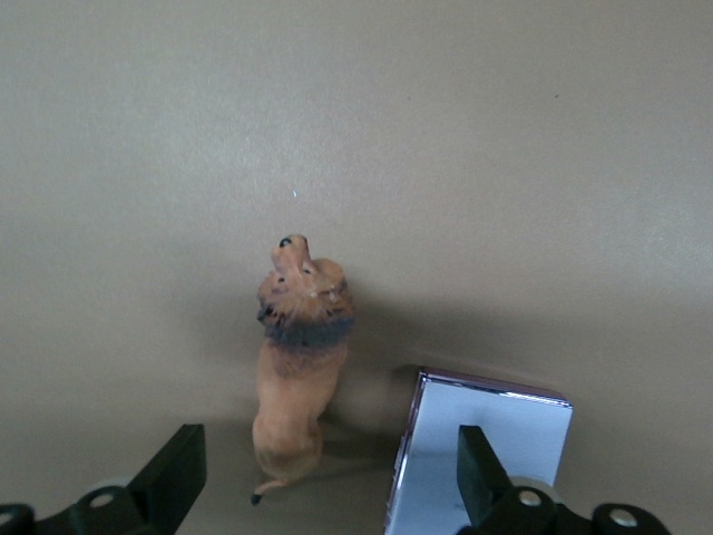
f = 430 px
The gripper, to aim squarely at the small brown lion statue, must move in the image up.
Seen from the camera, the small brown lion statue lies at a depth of 0.147 m.
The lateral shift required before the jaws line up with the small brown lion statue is 0.011 m left.
